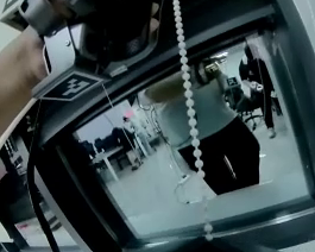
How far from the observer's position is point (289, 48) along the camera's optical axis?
305 mm

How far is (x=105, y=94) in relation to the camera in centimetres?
51.4

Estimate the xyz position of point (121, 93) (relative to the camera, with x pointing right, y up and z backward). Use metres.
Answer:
(-0.099, 0.090, -0.513)

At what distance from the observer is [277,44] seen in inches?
14.14

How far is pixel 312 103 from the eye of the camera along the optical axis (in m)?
0.298

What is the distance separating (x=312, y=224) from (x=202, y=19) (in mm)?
626

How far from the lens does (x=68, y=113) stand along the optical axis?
583mm

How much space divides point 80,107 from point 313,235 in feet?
2.574

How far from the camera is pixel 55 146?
2.440ft

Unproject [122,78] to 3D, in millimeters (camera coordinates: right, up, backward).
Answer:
(-90, 123, -477)

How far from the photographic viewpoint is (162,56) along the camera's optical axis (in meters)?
0.428

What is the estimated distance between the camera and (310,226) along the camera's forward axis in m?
0.341
